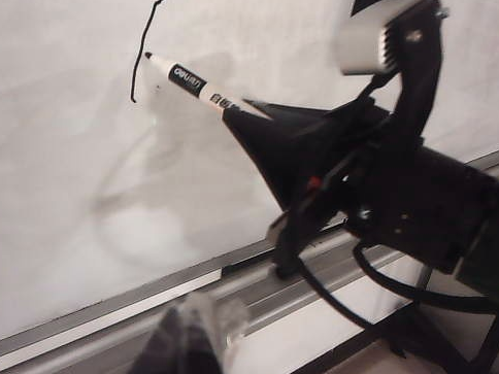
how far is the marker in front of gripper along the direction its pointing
~23.1 cm
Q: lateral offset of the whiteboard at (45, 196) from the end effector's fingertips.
12.6 cm to the left
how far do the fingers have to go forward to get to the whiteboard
~21.7 cm
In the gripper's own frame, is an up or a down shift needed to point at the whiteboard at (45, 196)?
down
